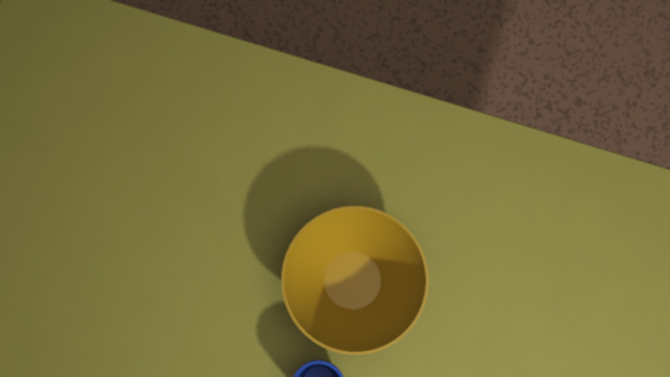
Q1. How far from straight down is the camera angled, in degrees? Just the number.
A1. 10

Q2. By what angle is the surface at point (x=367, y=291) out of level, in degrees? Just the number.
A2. 0

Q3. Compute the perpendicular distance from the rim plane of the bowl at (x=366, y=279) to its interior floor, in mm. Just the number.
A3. 73

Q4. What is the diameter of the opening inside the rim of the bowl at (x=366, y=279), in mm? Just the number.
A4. 158

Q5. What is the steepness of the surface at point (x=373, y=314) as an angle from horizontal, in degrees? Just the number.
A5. 55

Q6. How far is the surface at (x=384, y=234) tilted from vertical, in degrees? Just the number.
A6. 31

